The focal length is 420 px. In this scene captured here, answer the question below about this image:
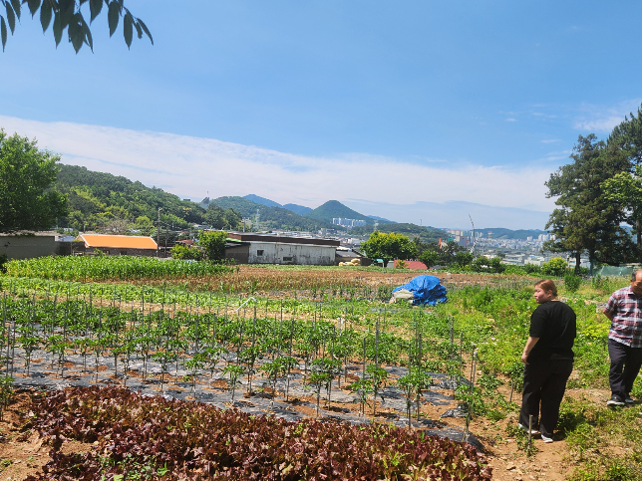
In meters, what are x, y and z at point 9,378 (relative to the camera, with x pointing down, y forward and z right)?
(1.92, 5.57, -4.32)

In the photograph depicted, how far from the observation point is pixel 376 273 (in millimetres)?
42551

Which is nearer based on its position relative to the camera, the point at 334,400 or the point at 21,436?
the point at 21,436

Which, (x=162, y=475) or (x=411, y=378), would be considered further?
(x=411, y=378)

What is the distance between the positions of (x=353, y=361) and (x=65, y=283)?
16159mm

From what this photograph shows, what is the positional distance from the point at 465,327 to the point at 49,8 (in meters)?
12.0

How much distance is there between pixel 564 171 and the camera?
180 ft

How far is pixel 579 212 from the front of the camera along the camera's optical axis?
46500 millimetres

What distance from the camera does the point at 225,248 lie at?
48690mm

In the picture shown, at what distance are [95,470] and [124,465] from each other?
0.27 m

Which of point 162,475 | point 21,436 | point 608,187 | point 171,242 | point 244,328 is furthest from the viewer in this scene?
point 171,242

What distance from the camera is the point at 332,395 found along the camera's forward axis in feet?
23.3

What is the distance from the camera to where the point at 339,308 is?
658 inches

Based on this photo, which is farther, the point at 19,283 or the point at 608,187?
the point at 608,187

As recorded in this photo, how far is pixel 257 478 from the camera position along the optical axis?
4.13 m

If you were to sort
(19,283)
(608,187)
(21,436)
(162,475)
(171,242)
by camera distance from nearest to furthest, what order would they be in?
(162,475), (21,436), (19,283), (608,187), (171,242)

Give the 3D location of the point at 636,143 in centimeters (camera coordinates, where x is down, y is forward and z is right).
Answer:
(-1090, 4905, 3549)

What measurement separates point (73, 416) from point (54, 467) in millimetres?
1220

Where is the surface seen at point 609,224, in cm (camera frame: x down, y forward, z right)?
(-168, 4596, 3049)

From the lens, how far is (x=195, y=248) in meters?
46.1

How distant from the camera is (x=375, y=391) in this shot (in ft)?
19.0

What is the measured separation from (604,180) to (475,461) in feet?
164

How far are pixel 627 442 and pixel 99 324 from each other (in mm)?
10237
